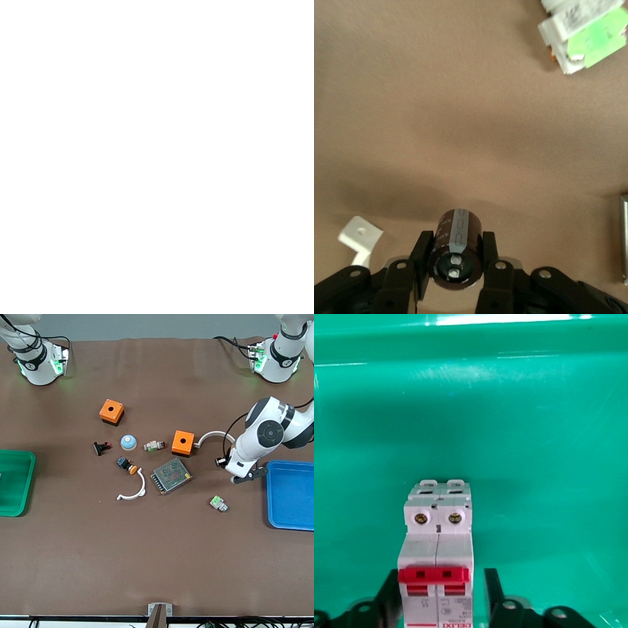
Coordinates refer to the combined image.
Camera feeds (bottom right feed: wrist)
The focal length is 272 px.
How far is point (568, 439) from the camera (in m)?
0.17
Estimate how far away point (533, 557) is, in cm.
20.1
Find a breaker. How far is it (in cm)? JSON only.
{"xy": [437, 556], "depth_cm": 13.1}
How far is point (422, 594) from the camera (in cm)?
13.1
